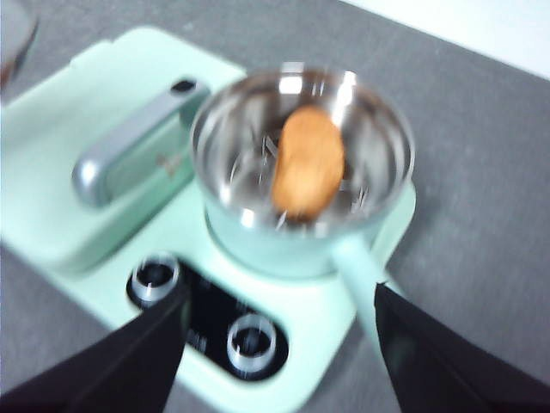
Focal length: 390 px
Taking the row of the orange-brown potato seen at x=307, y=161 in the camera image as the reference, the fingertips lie below it.
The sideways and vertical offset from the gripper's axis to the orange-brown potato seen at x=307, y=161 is 17 millimetres to the right and 5 millimetres up.
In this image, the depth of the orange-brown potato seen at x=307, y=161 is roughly 264 millimetres.
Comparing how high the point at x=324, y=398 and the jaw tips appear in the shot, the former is lower.
